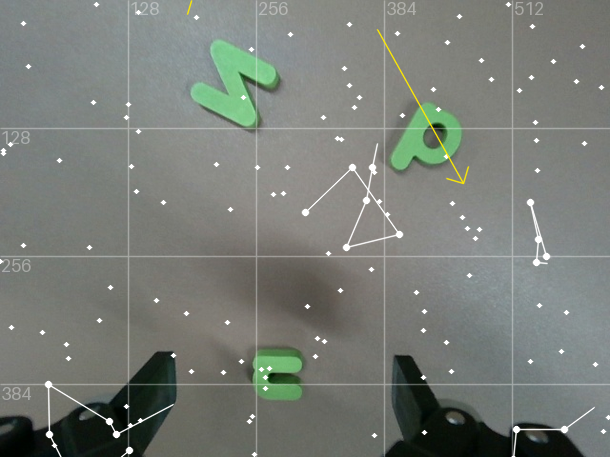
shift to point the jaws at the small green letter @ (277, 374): 5 mm to the left and 14 mm down.
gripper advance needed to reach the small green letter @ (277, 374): 26 mm.
